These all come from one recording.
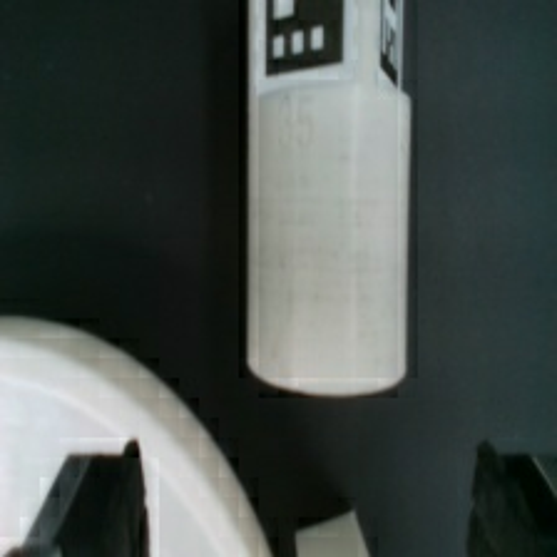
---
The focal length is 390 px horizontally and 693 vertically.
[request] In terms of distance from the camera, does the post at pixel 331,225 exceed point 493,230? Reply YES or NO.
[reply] NO
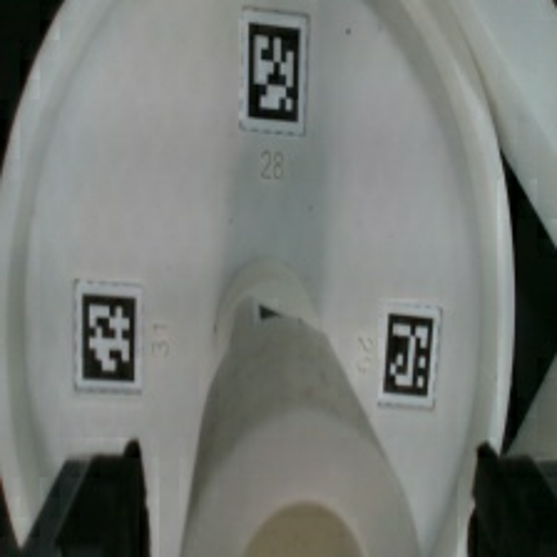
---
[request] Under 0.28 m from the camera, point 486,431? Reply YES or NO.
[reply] YES
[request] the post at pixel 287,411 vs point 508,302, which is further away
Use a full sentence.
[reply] From the camera's viewpoint, the farther of the post at pixel 287,411 and point 508,302 is point 508,302.
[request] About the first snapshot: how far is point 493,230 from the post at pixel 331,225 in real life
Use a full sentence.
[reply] As the crow flies, the post at pixel 331,225 to point 493,230 is 0.074 m.
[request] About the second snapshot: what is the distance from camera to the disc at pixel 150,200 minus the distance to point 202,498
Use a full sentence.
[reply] The front-to-back separation from point 202,498 back to the disc at pixel 150,200 is 0.091 m.
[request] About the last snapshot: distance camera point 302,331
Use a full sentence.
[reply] From where the picture was taken, point 302,331 is about 0.093 m away.
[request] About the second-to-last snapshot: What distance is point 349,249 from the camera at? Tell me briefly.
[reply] The depth of point 349,249 is 0.085 m.
